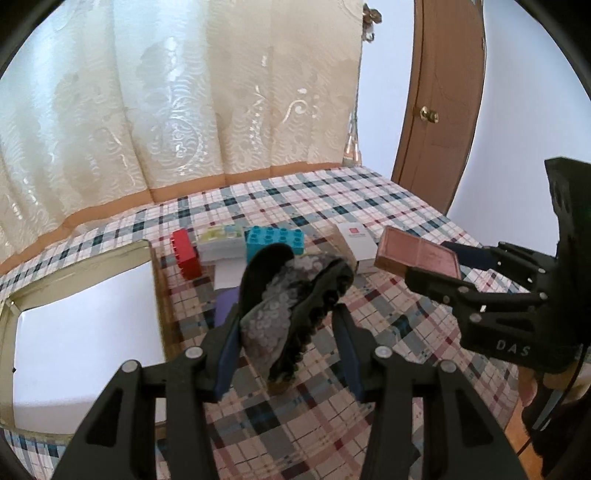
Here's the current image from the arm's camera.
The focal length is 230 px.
### If the camera were level and pointing due north, would the red block at (187, 259) be toward the east or west?
A) west
B) east
A) west

### Consider two claims. First: the purple block at (226, 297) is farther from the lens than the shoe. Second: the shoe is farther from the lens than the purple block at (226, 297). Which one is correct, the first claim or the second claim?
A) the second claim
B) the first claim
B) the first claim

### Stretching a string straight from the camera to each, which of the purple block at (226, 297) or the shoe needs more string?
A) the purple block
B) the shoe
A) the purple block

### Starting at the shoe in the picture, which direction, left or right, leads horizontally to the red block at (187, 259)?
A) left
B) right
A) left

